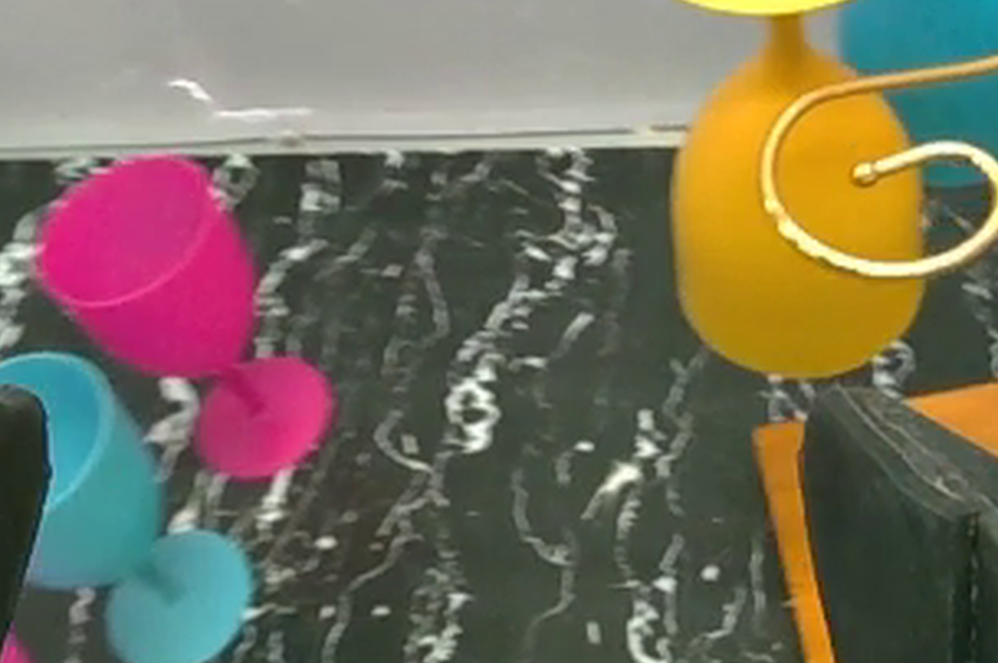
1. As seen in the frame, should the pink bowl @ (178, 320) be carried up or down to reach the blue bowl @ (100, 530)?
down
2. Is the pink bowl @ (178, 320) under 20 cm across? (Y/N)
Y
